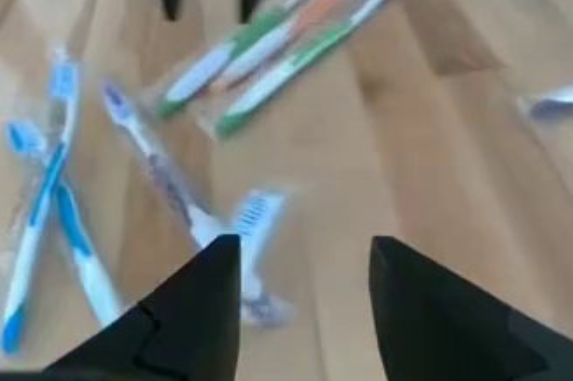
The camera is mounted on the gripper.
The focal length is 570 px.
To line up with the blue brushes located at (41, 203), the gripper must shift left.
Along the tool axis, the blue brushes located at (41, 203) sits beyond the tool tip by 6.5 in.
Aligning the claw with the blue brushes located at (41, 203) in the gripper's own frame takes 4.6 in left and 2.6 in down.
